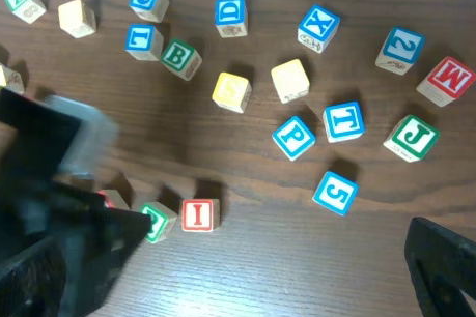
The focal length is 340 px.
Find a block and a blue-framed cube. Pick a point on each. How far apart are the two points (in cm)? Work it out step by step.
Block: pixel (445, 84), depth ≈ 29.6 cm
Blue-framed cube: pixel (336, 191), depth ≈ 30.0 cm
Gap in the image plane ≈ 13.5 cm
Depth gap = 30.0 − 29.6 = 0.4 cm
Total distance = √(gap in the image plane² + depth gap²) = √(13.5² + 0.4²) = 13.5 cm
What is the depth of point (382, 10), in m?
0.348
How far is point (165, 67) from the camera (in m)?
0.389
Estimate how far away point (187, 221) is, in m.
0.324
